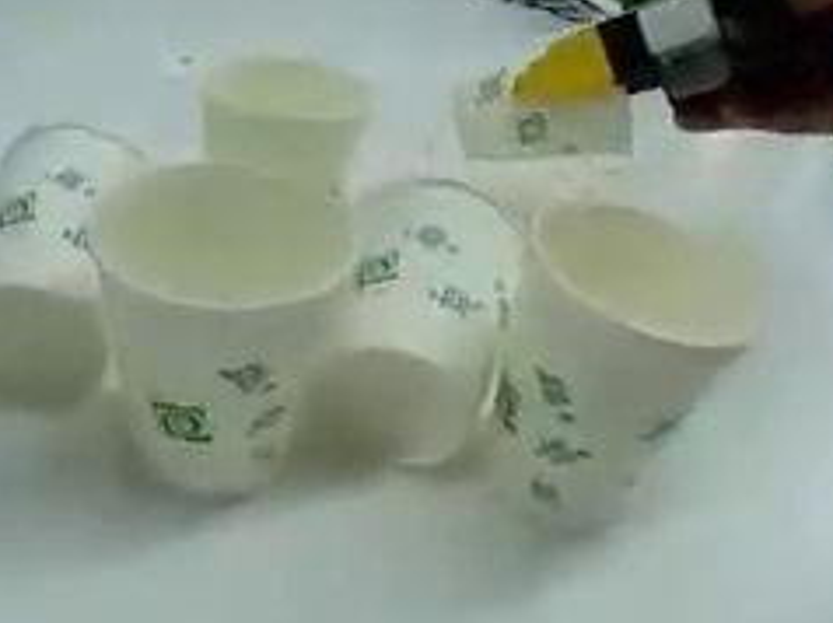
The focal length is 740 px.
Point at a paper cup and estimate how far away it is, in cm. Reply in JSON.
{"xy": [229, 260], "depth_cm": 21.2}
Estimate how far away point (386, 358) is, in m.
0.221
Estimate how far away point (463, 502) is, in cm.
23.9
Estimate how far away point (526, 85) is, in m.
0.325
